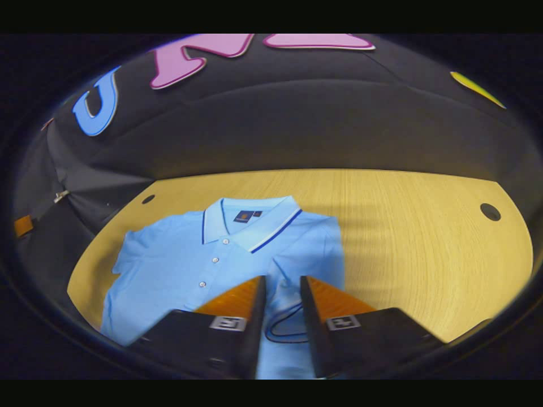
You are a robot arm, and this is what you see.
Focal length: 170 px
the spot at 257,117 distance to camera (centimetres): 28
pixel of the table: 416,243
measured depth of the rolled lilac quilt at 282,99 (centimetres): Rolled lilac quilt not visible.
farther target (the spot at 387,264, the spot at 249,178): spot at 249,178
